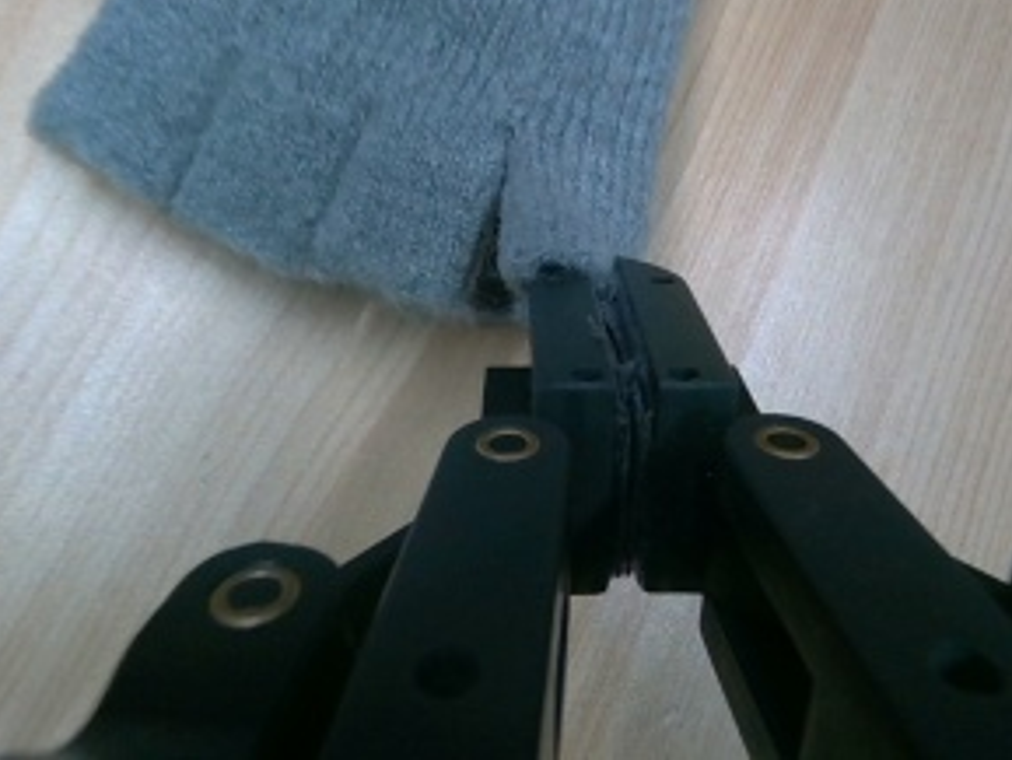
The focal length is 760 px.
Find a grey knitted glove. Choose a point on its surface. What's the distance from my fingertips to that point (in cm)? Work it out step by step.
Where the fingertips would meet: pixel (583, 307), depth ~ 10.8 cm
Grey knitted glove: pixel (365, 85), depth ~ 12.3 cm
Forward = object depth - fingertip depth = 12.3 - 10.8 = 1.5 cm
Right of the fingertips ~ -3.4 cm
Down from the fingertips ~ -3.6 cm
Distance = sqrt(forward**2 + right**2 + down**2) = sqrt(1.5**2 + (-3.4)**2 + (-3.6)**2) = 5.2 cm
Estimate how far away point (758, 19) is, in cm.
14.5
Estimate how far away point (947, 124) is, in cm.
14.6
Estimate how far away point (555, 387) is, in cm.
8.1
